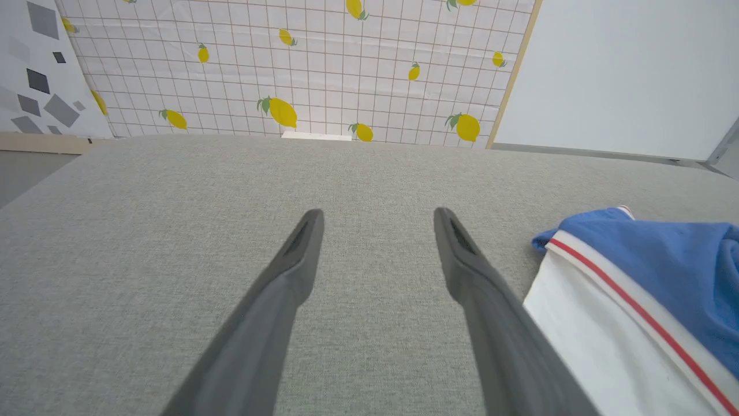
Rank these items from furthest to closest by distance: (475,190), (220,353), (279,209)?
(475,190)
(279,209)
(220,353)

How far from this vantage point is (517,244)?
0.807 ft

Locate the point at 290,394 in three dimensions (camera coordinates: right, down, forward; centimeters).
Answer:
(-4.0, 10.3, 14.6)

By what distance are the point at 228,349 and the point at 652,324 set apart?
0.248 m

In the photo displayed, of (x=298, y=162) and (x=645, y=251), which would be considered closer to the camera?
(x=645, y=251)

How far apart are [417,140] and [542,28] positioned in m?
0.546

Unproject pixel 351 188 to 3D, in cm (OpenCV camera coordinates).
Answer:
(-1.7, -1.0, 29.6)

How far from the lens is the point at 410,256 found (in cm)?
22.4

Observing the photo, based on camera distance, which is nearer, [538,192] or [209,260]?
[209,260]

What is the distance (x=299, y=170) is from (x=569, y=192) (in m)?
0.314

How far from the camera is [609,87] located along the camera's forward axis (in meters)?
1.017

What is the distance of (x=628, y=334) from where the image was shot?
18.3cm

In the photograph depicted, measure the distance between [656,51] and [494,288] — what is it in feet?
4.650

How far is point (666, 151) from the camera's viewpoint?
1.176 meters

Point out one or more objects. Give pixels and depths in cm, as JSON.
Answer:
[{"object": "garment", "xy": [646, 270], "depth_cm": 18.1}, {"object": "lemon-patterned grid sheet", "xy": [288, 62], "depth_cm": 79.5}]

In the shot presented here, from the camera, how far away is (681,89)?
1016 millimetres

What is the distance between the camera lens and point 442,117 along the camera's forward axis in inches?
35.07

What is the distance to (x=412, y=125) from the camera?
0.907 metres
